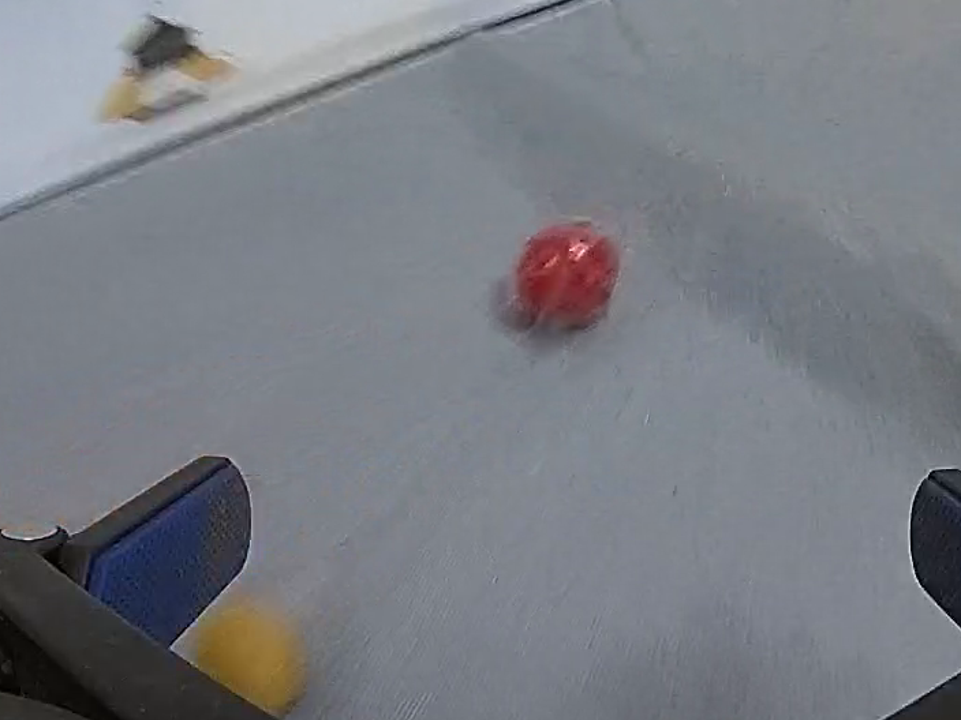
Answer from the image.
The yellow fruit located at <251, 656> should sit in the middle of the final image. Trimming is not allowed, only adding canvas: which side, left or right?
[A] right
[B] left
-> B
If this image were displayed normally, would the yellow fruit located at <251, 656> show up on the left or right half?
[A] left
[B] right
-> A
